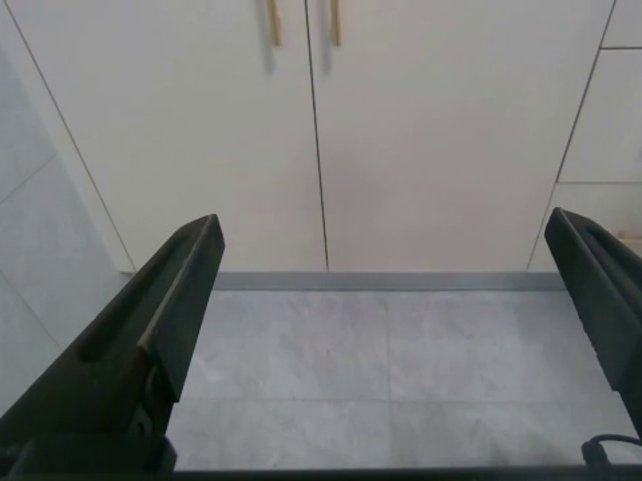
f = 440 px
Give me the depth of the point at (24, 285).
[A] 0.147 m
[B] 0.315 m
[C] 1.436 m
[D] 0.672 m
D
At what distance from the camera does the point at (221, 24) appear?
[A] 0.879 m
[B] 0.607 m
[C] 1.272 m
B
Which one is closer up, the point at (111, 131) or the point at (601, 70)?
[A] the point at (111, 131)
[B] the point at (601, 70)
B
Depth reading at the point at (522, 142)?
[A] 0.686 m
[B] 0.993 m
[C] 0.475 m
A
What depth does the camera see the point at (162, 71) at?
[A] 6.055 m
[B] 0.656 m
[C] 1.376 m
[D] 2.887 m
B
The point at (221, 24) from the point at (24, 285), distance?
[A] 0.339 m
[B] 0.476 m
B
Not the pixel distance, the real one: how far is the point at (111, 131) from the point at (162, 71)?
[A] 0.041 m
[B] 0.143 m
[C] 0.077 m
B
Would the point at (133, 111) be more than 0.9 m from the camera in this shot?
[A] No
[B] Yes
A
